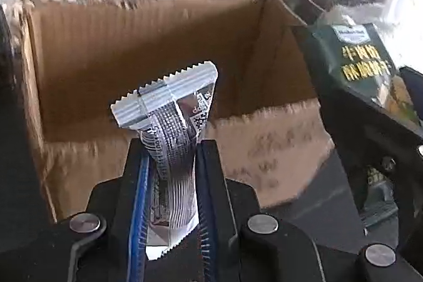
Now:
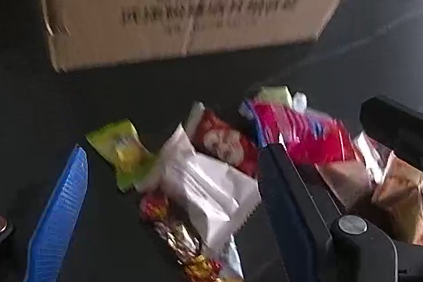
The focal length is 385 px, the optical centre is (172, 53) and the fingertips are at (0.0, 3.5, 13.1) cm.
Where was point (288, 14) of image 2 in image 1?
[271, 190]
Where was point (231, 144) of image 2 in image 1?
out of view
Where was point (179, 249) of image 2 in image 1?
out of view
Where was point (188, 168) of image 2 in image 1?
out of view
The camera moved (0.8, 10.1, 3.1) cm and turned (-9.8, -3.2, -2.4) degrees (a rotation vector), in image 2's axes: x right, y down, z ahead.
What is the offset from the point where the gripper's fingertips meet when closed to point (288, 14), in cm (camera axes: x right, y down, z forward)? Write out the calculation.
Match in image 1: (271, 190)
Lens distortion: too large to triangulate
Estimated depth ≈ 28.9 cm
Right of the camera ≈ 9.1 cm
Down from the camera ≈ -3.1 cm
Offset = (right, down, depth) − fingertips = (9.1, -3.1, 28.9) − (0.0, 3.5, 13.1) = (9.1, -6.6, 15.8) cm
Would the fingertips close on that exact spot? no
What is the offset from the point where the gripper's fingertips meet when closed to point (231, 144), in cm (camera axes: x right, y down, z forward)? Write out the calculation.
Match in image 1: out of view, so can't triangulate
Estimated depth ≈ 23.7 cm
Right of the camera ≈ 3.7 cm
Down from the camera ≈ 5.8 cm
Offset = (right, down, depth) − fingertips = (3.7, 5.8, 23.7) − (0.0, 3.5, 13.1) = (3.7, 2.3, 10.6) cm
Would the fingertips close on that exact spot? no
